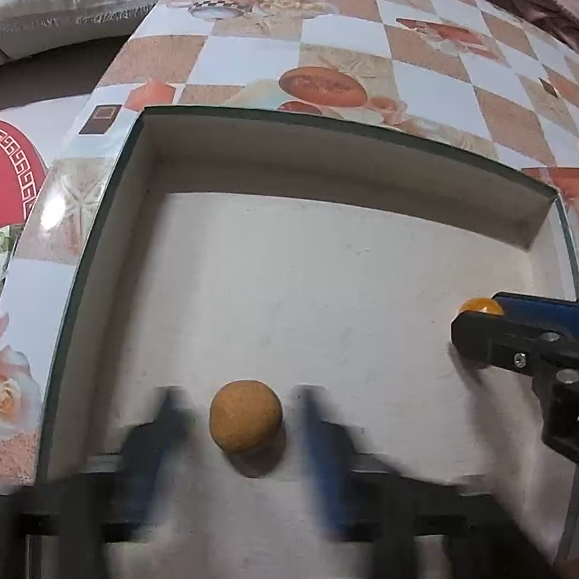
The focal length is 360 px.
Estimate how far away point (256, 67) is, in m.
0.186
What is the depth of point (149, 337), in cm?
13.8
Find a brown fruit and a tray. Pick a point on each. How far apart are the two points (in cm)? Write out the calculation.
Brown fruit: pixel (246, 414), depth ~ 10.6 cm
Tray: pixel (281, 249), depth ~ 14.7 cm
Difference in the image plane ~ 5.9 cm
Depth difference = 14.7 - 10.6 = 4.1 cm
Straight-line distance = sqrt(difference in the image plane**2 + depth difference**2) = sqrt(5.9**2 + 4.1**2) = 7.2 cm
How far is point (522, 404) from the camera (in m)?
0.121
